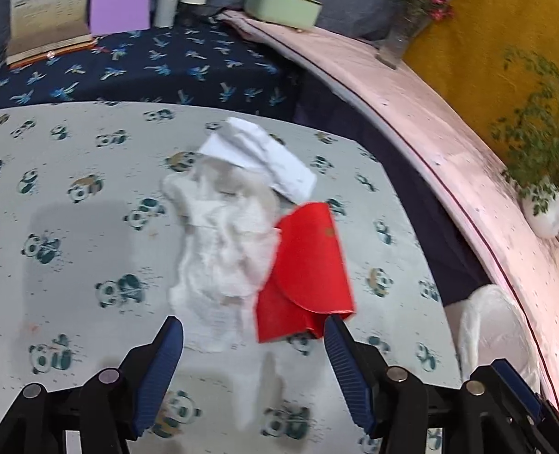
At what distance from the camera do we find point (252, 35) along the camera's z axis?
642mm

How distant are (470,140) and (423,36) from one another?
51.3cm

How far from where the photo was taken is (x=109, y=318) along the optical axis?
16.0cm

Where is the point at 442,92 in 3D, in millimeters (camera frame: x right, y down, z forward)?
(670, -551, 923)

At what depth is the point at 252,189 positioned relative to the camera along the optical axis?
217 millimetres

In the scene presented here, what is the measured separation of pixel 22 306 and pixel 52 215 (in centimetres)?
8.6

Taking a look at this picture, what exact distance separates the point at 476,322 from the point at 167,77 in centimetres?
60.8

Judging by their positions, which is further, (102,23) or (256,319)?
(102,23)

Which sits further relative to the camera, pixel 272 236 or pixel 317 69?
pixel 317 69

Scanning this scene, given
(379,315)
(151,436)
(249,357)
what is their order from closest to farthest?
(151,436), (249,357), (379,315)

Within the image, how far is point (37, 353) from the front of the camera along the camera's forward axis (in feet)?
0.403

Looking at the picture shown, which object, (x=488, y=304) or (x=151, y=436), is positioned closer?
(x=151, y=436)

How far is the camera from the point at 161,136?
0.935 feet

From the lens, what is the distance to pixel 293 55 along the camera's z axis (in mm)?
564

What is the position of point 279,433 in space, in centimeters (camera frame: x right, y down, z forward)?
(0.4, 13.8, 15.5)

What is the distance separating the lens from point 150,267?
0.641 feet

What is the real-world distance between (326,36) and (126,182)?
2.812 ft

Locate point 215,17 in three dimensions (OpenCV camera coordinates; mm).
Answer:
(-178, -662, 700)

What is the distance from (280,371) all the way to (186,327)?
7.3 centimetres

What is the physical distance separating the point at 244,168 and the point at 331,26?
3.346 feet

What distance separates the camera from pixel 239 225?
0.655ft

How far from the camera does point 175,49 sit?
0.524 m

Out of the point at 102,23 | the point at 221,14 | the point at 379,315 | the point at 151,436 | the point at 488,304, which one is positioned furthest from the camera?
the point at 221,14
